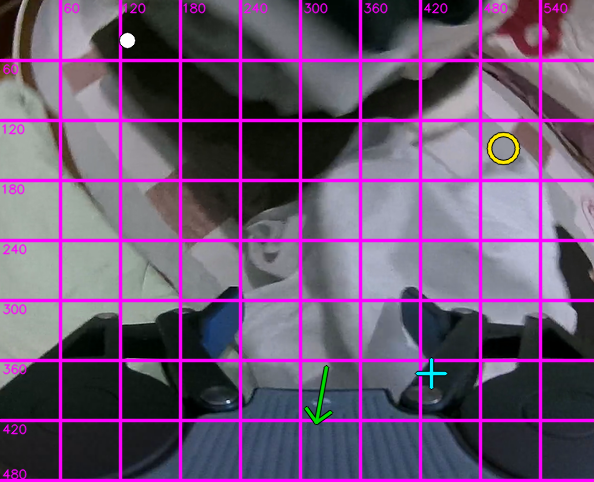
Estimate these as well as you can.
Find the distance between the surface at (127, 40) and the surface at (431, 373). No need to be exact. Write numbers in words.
thirty-five centimetres
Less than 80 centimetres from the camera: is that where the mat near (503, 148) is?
yes
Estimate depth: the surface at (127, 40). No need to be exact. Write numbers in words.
twenty-seven centimetres
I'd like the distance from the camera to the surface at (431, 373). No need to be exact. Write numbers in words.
seven centimetres
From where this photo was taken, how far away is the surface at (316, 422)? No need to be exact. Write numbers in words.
six centimetres
